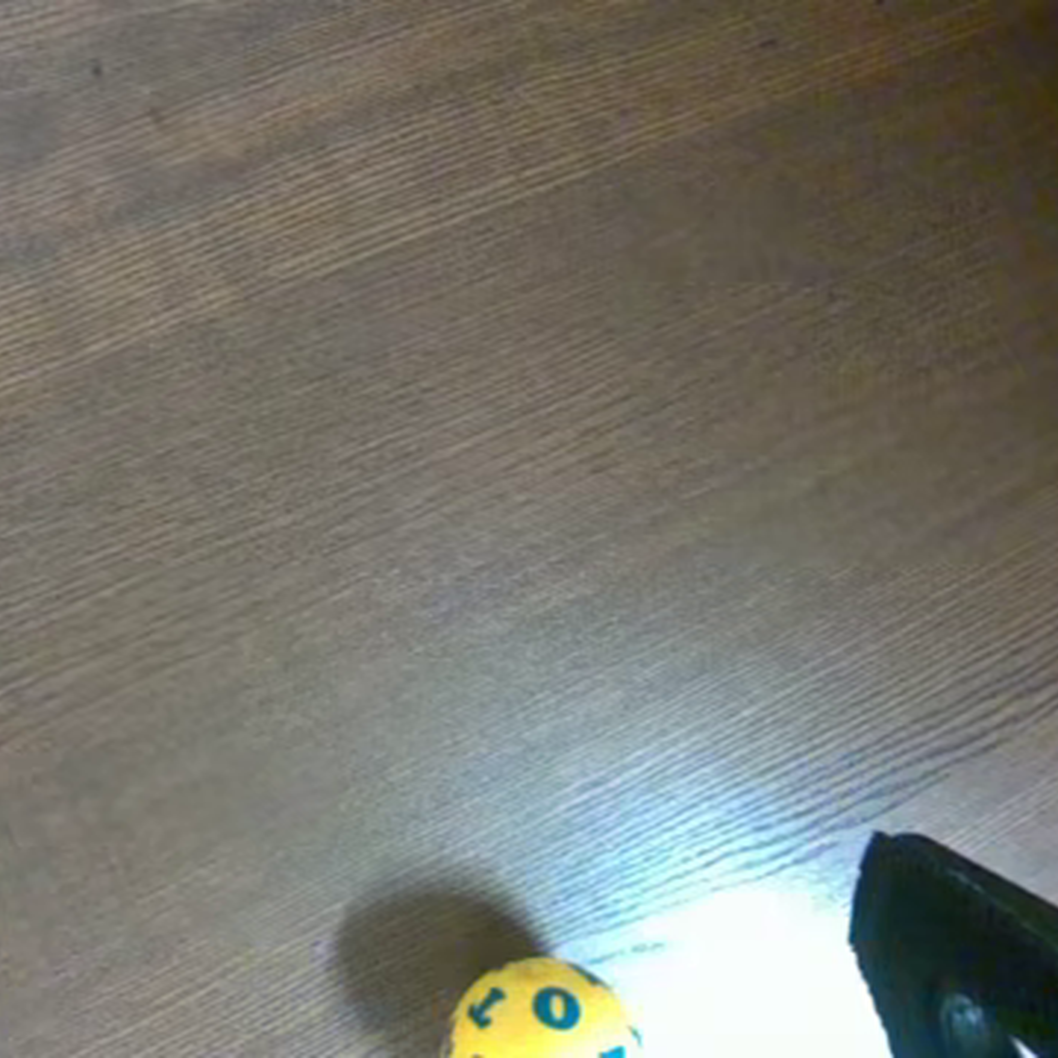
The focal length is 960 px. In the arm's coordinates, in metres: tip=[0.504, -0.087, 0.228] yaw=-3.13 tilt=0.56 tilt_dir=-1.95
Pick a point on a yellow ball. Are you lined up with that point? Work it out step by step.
Yellow ball: at (539, 1012)
Spot straight below the gripper: (267, 685)
Offset right in the picture ≈ 0.084 m
Offset up in the picture ≈ -0.101 m
Picture right, in the arm's axes = (cos(yaw), sin(yaw)) = (cos(-3.13), sin(-3.13)) = (-1.000, -0.012)
Picture up, in the arm's axes = (-sin(yaw), cos(yaw)) = (0.012, -1.000)
Move = offset right * picture right + offset up * picture up = 0.084 * (-1.000, -0.012) + (-0.101) * (0.012, -1.000) = (-0.085, 0.100) m
New position = tip + move = (0.504, -0.087) + (-0.085, 0.100) = (0.419, 0.013) m
Length of the move = sqrt((-0.085)^2 + 0.100^2) = 0.131 m
Lined up (within 0.02 m)? 0.131 >= 0.02, so no
